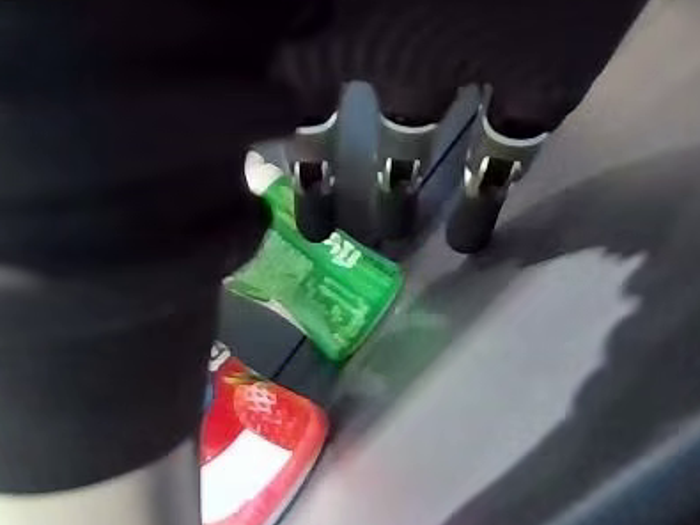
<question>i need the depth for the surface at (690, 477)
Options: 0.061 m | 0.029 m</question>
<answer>0.061 m</answer>
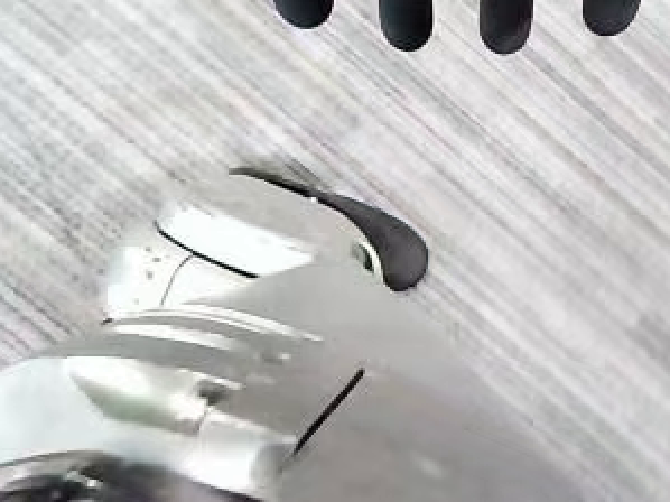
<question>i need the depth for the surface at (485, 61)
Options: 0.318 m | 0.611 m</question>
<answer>0.611 m</answer>
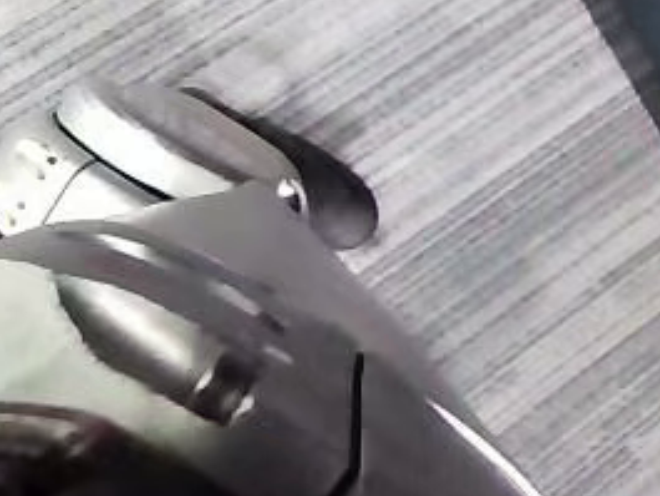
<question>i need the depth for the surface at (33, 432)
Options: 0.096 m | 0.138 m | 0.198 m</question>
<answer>0.138 m</answer>
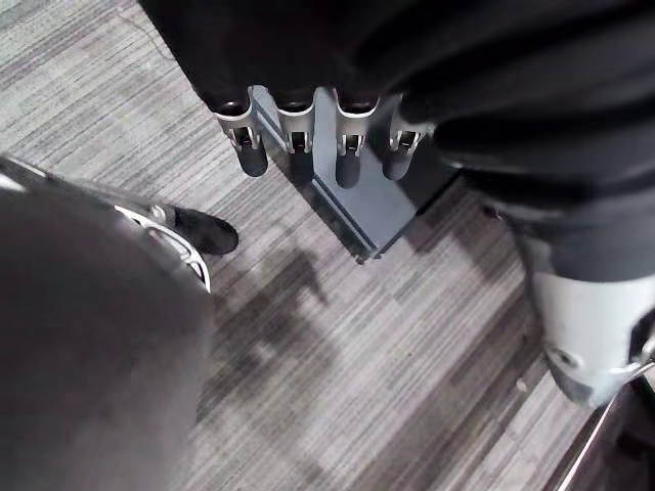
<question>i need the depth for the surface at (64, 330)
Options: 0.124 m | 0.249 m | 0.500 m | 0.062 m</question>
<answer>0.124 m</answer>
